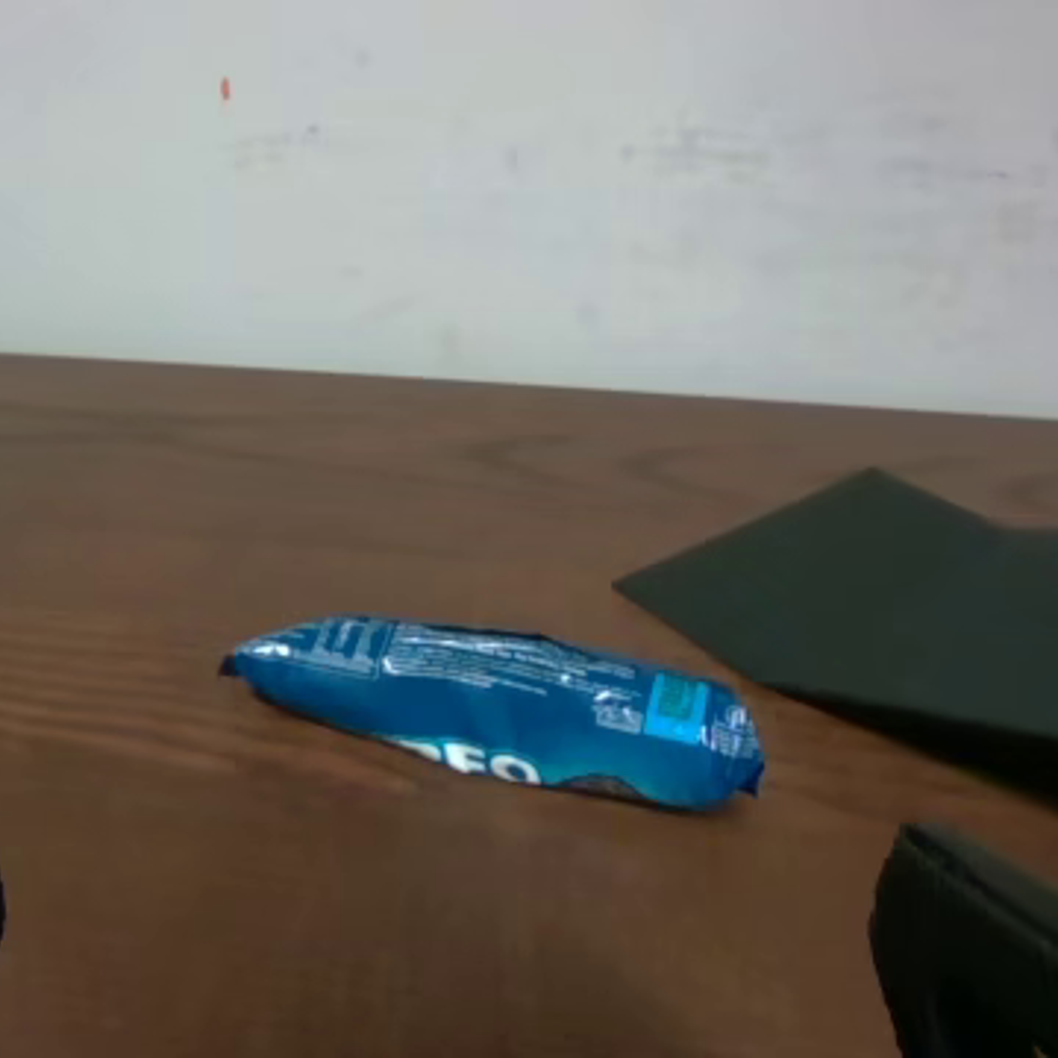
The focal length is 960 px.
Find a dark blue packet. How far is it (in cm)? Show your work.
Location: (530, 709)
Endpoints: (235, 652), (760, 753)
Size in pixels = √((760 − 235)² + (753 − 652)²) = 535 px
Physical size ≈ 17.6 cm
Depth = focal length × physical size ÷ size in pixels = 960 × 17.6 ÷ 535 = 31.6 cm
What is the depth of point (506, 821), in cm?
31.2
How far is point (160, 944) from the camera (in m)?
0.271
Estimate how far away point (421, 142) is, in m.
0.559
